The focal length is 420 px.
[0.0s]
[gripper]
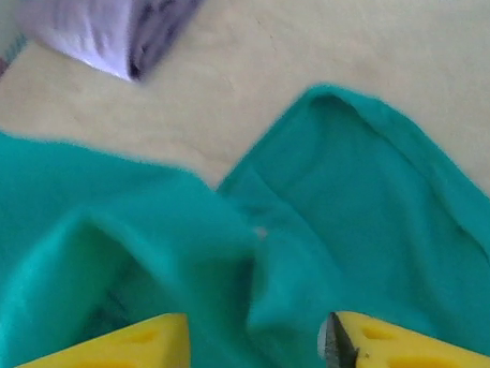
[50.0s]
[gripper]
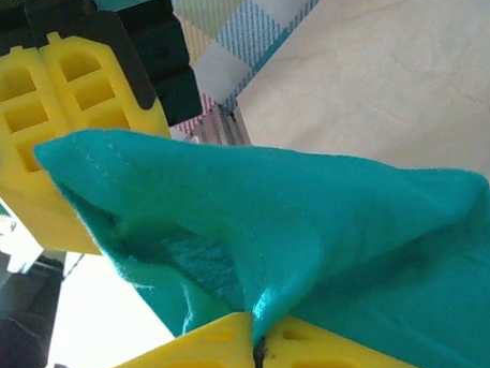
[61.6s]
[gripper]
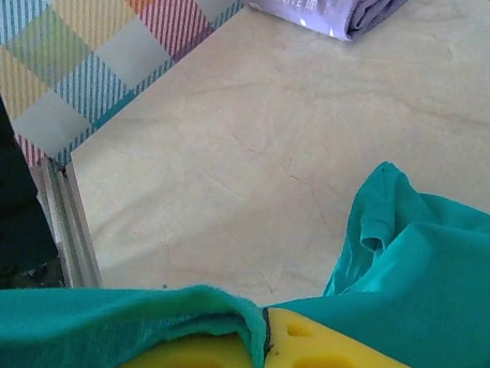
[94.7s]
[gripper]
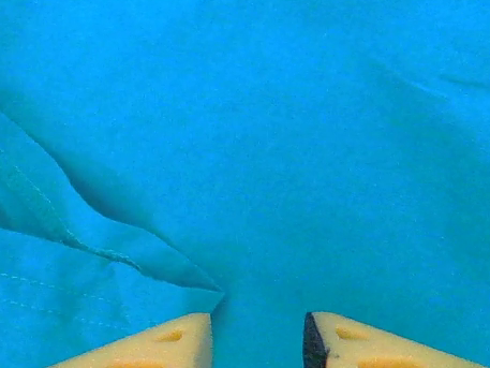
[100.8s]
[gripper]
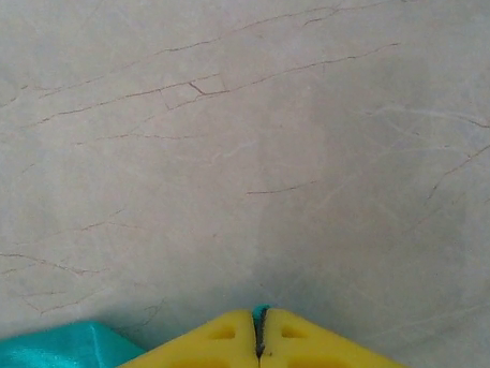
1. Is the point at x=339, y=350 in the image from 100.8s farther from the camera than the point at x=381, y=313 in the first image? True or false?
False
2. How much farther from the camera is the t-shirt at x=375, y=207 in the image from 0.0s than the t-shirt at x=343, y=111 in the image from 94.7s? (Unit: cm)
18.5
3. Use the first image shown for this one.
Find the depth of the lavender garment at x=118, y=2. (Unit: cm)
43.3
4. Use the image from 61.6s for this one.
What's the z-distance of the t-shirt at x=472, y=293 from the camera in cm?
22.0
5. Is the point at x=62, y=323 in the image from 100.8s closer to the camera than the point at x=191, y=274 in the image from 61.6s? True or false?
True
